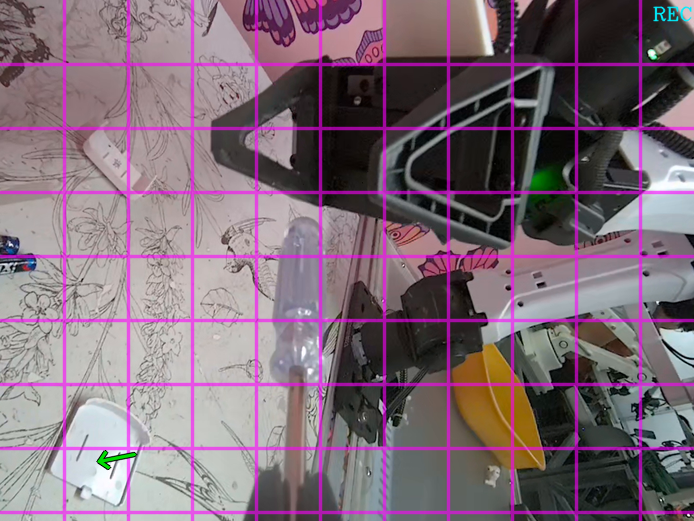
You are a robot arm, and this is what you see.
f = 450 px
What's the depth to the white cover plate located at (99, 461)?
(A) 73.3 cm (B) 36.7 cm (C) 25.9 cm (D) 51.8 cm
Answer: C
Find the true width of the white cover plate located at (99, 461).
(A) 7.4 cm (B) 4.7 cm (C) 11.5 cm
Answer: B
